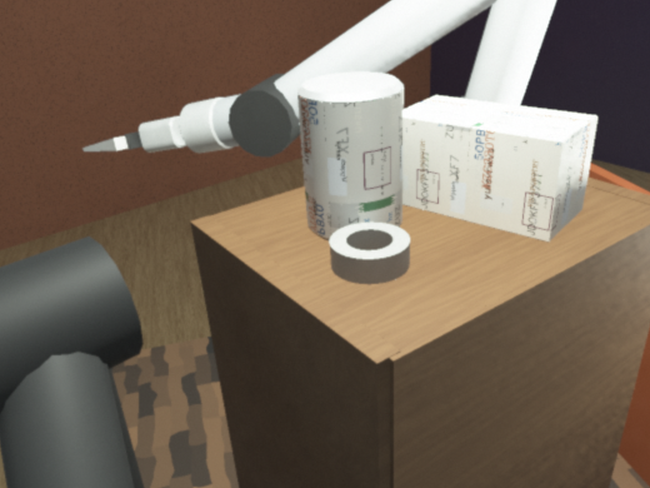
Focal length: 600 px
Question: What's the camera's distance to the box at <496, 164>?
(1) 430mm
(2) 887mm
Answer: (1) 430mm

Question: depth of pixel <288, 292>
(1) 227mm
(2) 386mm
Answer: (2) 386mm

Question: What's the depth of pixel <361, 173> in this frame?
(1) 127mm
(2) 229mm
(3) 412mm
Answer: (3) 412mm

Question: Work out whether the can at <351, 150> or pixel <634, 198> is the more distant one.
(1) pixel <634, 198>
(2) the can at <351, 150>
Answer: (1) pixel <634, 198>

